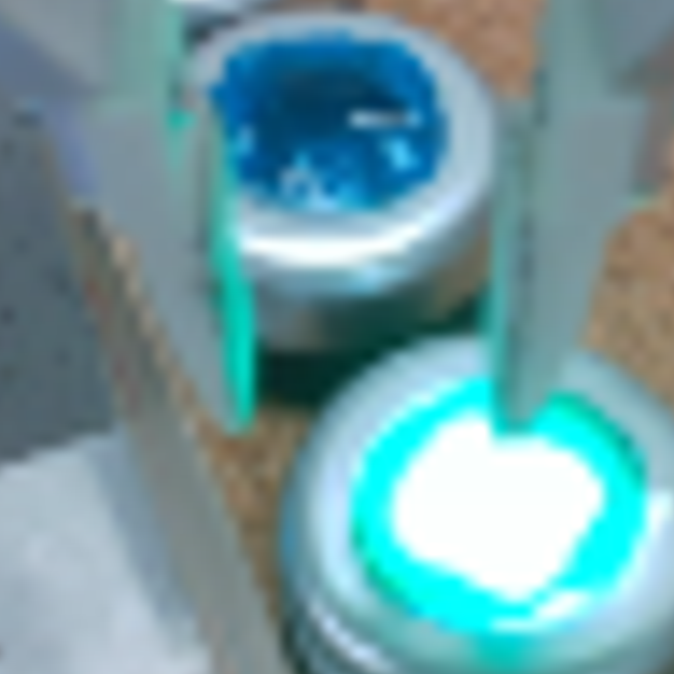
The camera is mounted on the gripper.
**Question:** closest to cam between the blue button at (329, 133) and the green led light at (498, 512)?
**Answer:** The green led light

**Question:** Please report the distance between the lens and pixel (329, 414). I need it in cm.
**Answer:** 23.6 centimeters

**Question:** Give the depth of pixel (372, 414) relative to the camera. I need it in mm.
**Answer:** 232 millimeters

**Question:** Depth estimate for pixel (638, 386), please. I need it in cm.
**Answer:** 23.4 centimeters

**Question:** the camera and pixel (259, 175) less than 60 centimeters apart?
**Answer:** Yes

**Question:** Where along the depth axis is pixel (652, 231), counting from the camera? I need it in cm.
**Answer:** 29.2 centimeters

